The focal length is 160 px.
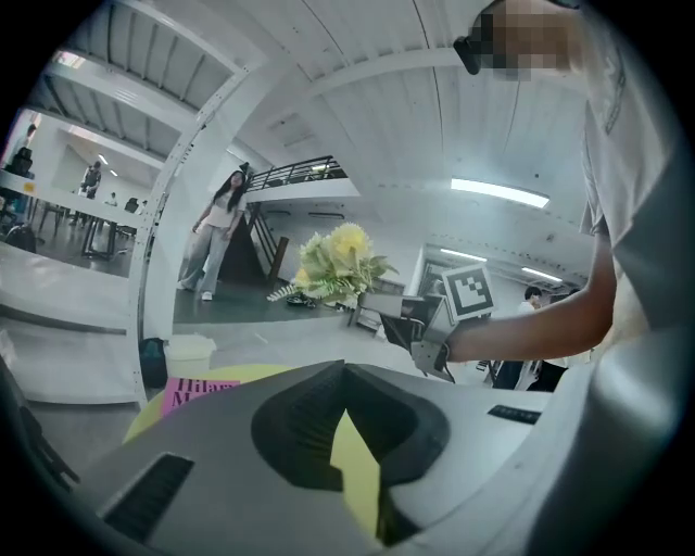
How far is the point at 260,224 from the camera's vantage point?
470.3 cm

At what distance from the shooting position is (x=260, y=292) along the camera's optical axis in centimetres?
299.5

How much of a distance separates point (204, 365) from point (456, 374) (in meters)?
3.537

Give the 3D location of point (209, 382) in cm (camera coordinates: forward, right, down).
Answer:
(25.3, -29.9, 22.8)

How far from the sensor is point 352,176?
238.1cm

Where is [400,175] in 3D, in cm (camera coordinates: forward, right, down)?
(235.1, 85.0, -165.9)

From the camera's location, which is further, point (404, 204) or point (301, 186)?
point (301, 186)

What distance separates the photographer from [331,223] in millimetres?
4709

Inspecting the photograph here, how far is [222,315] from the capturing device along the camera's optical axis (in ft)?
4.926

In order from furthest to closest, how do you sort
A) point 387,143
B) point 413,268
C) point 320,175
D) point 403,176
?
point 320,175, point 413,268, point 403,176, point 387,143

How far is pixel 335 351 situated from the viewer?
2.311 metres

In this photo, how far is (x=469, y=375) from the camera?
95.33 inches

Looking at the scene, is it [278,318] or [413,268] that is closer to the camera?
[278,318]

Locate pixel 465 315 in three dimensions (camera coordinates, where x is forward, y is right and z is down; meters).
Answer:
(0.173, 0.144, 0.047)

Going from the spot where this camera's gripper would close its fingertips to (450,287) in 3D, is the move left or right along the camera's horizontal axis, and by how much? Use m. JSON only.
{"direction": "right", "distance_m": 0.122}

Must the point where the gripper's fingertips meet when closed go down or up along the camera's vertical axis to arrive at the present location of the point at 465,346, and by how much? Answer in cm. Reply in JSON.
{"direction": "down", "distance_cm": 4.6}

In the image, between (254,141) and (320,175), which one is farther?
(254,141)

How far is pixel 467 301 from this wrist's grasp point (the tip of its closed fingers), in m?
0.157

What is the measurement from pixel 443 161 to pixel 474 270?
2.430 metres

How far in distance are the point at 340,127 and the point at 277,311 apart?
8.942 ft

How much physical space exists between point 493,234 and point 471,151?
2.269 meters

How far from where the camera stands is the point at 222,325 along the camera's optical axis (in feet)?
4.363

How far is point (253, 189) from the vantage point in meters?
5.716

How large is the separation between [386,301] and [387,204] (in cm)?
368.5

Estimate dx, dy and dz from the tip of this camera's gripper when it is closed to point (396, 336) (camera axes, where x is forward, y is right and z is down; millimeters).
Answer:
(129, 68, 38)

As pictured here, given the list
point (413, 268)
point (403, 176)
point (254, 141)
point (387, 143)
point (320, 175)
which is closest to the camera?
point (387, 143)

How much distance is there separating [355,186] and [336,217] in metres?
1.880
